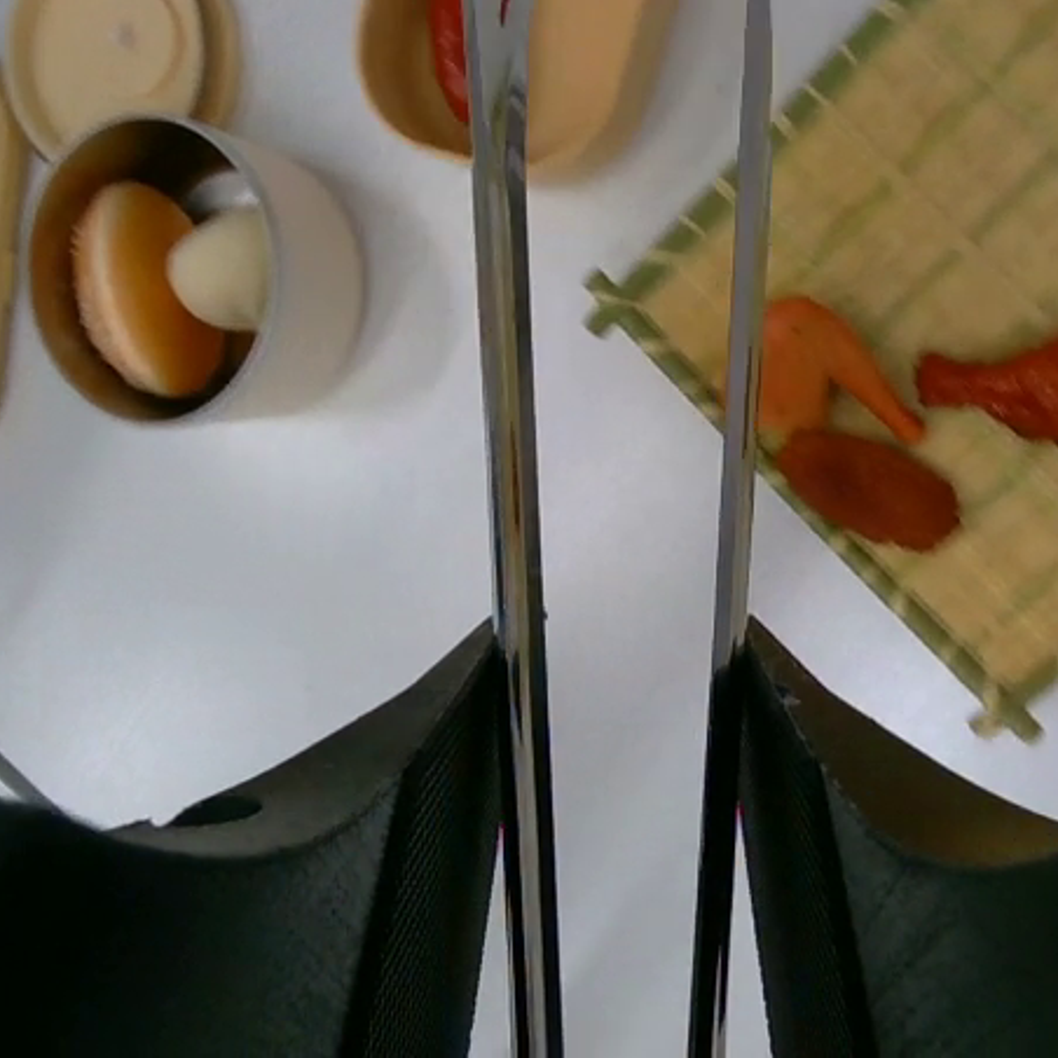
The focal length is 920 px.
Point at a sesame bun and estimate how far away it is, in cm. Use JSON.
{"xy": [150, 338], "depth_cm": 35.4}
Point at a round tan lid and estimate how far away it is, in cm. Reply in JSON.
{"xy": [104, 29], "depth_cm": 38.7}
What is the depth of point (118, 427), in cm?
42.3
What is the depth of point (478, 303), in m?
0.37
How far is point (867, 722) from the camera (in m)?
0.10
